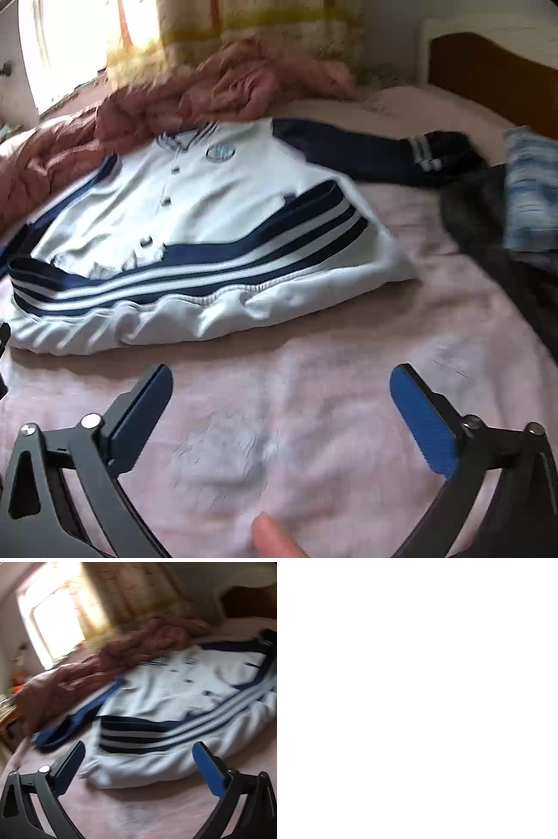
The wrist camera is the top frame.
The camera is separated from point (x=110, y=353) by 21 cm.
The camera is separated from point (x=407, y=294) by 22 cm.
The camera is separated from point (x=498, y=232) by 21 cm.
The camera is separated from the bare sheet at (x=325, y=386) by 17 cm.
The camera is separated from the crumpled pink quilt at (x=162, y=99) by 63 cm.
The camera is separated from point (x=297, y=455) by 14 cm.
